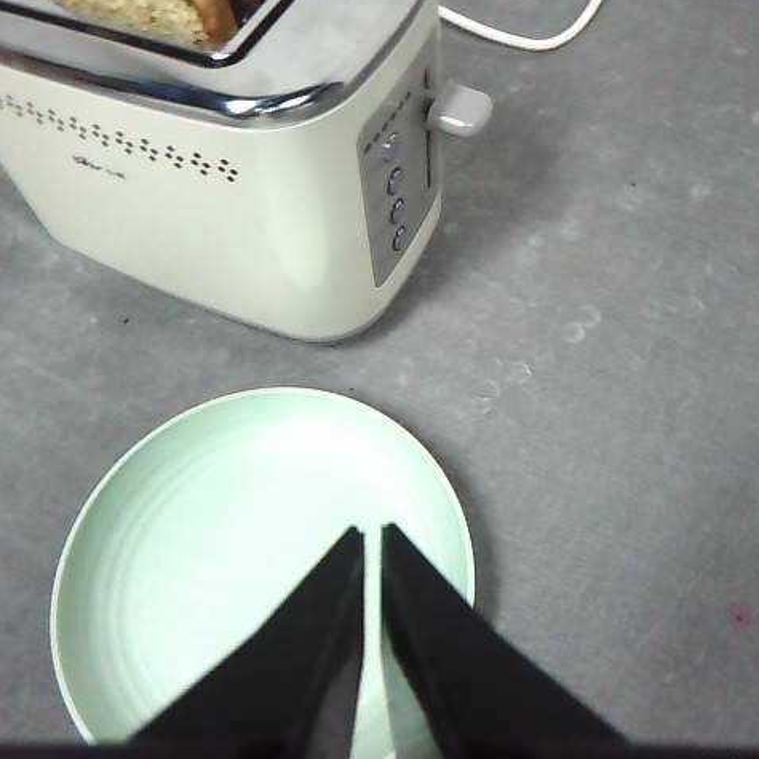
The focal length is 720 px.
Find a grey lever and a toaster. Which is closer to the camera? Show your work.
Grey lever: pixel (460, 111), depth: about 35.1 cm
Toaster: pixel (254, 174), depth: about 30.7 cm
Compare the depths: 30.7 < 35.1
Answer: toaster
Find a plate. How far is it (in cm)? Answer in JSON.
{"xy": [213, 518], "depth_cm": 38.2}
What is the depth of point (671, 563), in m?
0.35
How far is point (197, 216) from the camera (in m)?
0.35
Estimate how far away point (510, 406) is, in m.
0.41
